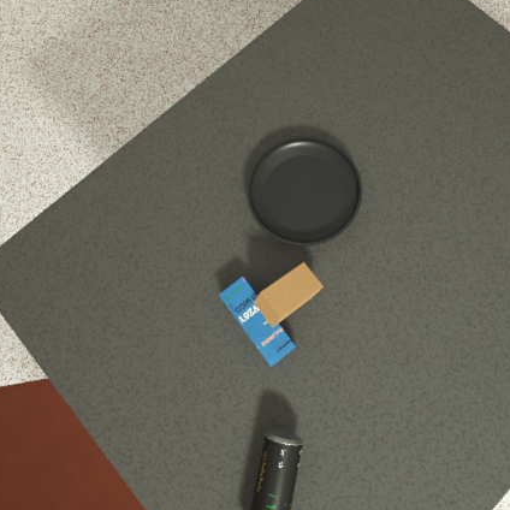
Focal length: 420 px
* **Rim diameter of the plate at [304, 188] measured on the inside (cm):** 17.7cm
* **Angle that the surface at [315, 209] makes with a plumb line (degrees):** 90°
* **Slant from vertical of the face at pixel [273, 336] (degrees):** 90°
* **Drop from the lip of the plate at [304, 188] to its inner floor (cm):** 1.8cm
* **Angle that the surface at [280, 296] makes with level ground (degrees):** 25°
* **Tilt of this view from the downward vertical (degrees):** 12°
